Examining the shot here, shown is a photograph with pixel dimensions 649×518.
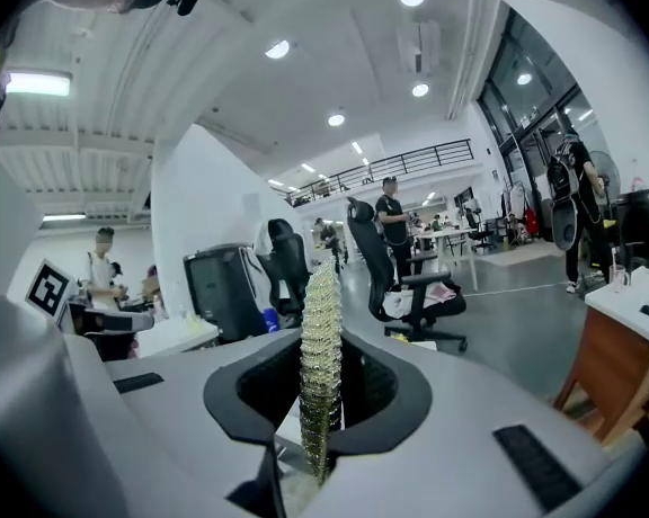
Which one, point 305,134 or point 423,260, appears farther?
point 305,134

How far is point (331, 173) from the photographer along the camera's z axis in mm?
6032

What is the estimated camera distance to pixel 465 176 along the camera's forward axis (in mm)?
4036

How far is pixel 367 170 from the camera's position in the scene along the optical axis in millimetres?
5436

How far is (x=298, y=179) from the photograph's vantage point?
6.521 meters

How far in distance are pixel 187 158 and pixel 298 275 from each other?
222.8 cm

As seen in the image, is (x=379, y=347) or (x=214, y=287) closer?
(x=379, y=347)

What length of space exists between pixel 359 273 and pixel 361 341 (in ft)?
13.777

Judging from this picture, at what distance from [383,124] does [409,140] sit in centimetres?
105.8

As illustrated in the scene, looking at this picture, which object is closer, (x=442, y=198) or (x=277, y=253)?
(x=277, y=253)

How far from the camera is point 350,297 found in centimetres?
260.9

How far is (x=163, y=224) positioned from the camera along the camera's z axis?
1.319m

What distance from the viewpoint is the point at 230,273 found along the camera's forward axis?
148.3 centimetres

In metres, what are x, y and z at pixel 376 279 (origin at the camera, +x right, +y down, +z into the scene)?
(0.305, 0.123, 0.969)

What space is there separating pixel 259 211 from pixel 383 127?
5.415m

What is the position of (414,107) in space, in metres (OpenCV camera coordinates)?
(2.866, -4.727, 3.825)

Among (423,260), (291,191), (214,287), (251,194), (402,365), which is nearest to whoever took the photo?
(402,365)

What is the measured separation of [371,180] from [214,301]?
578.5 centimetres

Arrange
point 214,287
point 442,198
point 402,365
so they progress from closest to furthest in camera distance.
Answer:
point 402,365
point 214,287
point 442,198

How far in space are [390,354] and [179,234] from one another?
2.161 metres

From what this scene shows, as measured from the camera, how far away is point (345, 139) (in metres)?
5.108

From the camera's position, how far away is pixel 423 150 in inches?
174.36

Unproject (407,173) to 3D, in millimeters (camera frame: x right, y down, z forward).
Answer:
(2693, -2718, 4797)
